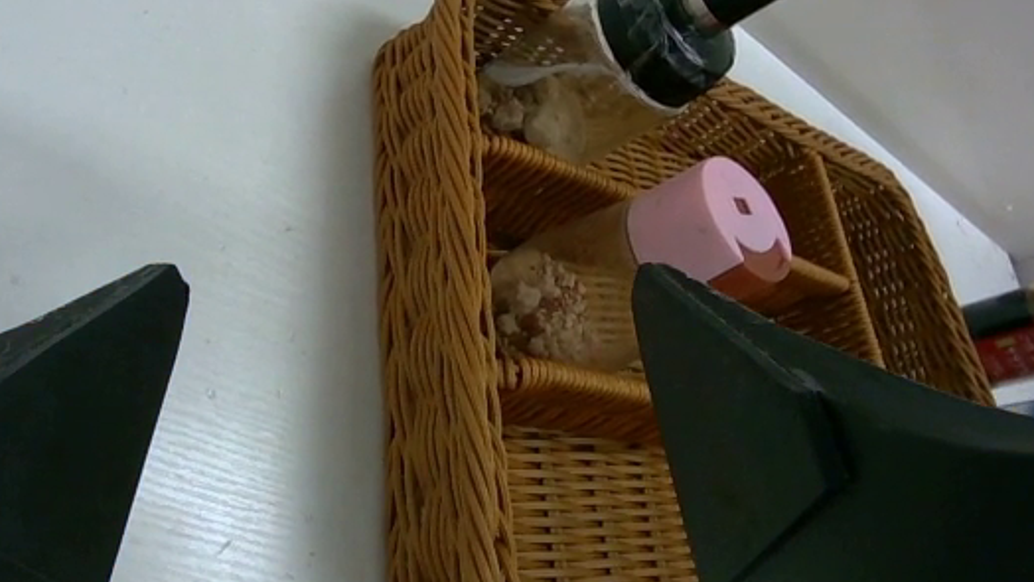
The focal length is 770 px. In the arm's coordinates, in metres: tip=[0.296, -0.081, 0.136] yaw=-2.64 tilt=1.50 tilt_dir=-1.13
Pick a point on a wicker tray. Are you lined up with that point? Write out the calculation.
Wicker tray: pixel (533, 531)
Where the gripper would land, going straight down: (171, 435)
Error right in the image ≈ 0.136 m
Error up in the image ≈ -0.013 m
Image right, in the arm's axes = (cos(yaw), sin(yaw)) = (cos(-2.64), sin(-2.64)) = (-0.877, -0.481)
Image up, in the arm's axes = (-sin(yaw), cos(yaw)) = (0.481, -0.877)
Move = error right · image right + error up · image up = 0.136 · (-0.877, -0.481) + (-0.013) · (0.481, -0.877) = (-0.126, -0.054) m
Goal = tip + move = (0.296, -0.081) + (-0.126, -0.054) = (0.170, -0.135) m
Length of the move = √((-0.126)² + (-0.054)²) = 0.137 m
Lined up (within 0.02 m)? 0.137 ≥ 0.02, so no
